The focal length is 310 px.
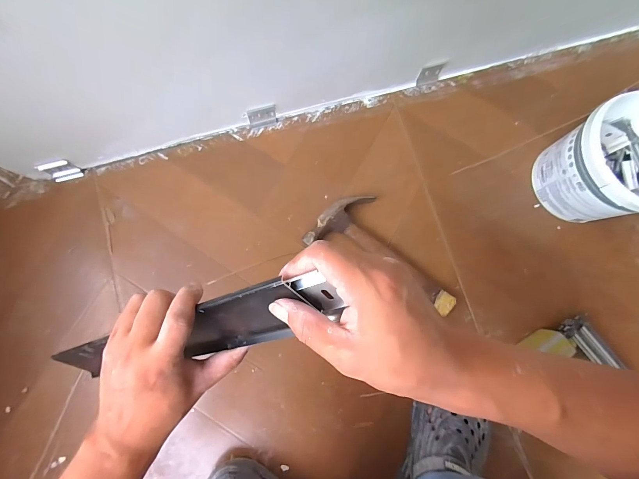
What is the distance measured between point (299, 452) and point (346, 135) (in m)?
0.58

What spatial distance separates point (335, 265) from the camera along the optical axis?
19.3 centimetres

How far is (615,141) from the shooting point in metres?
0.53

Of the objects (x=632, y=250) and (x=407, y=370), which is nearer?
(x=407, y=370)

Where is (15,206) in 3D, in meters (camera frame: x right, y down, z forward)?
(-0.565, -0.062, 0.572)

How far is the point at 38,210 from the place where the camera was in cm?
57.2

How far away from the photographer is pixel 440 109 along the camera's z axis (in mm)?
620

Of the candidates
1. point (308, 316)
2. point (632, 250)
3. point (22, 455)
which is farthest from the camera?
point (632, 250)

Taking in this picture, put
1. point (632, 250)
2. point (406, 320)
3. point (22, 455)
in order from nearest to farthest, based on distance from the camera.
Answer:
1. point (406, 320)
2. point (22, 455)
3. point (632, 250)

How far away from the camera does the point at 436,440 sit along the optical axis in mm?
455

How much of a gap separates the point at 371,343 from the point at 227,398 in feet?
1.47

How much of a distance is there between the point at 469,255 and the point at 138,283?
61.1 cm

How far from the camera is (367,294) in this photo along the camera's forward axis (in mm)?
182

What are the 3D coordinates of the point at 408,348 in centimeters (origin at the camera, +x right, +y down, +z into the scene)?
(5.3, 6.4, 18.1)

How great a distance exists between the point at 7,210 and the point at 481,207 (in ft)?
2.94

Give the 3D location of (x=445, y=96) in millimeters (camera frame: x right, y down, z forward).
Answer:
(257, -291, 625)

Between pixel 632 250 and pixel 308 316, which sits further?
pixel 632 250

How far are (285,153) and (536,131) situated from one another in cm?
50.7

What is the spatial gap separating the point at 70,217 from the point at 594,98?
1.06 meters

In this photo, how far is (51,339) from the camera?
0.53m

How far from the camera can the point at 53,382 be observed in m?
0.53

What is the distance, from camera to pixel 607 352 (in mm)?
519
